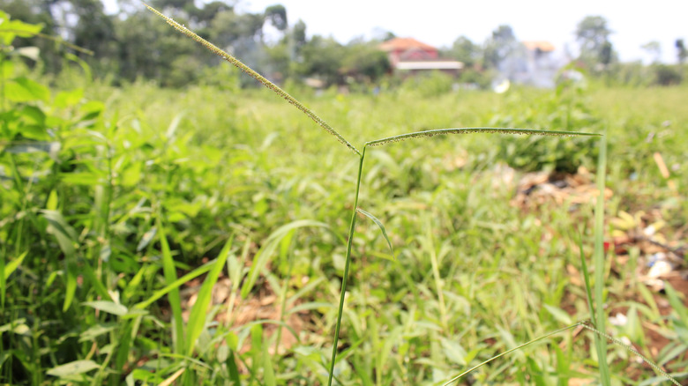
Q: Need depth of the green leaf @ x=174, y=292 from the camera.
A: 12.6 centimetres
B: 26.4 centimetres
C: 55.2 centimetres
D: 6.0 centimetres
A: C
